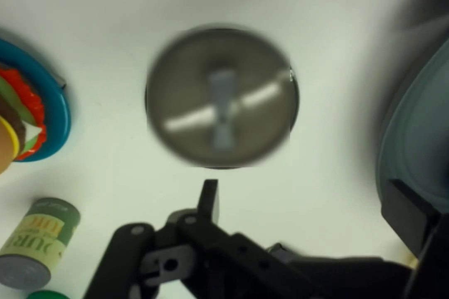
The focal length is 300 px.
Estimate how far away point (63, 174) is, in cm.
26.4
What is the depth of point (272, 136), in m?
0.25
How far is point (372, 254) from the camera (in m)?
0.34
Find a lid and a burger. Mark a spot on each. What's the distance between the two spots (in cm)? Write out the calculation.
Lid: pixel (223, 88), depth ~ 22.3 cm
Burger: pixel (8, 111), depth ~ 18.5 cm
Gap across the image ~ 13.0 cm
Depth gap = 22.3 - 18.5 = 3.8 cm
Total distance = sqrt(gap across the image**2 + depth gap**2) = sqrt(13.0**2 + 3.8**2) = 13.5 cm
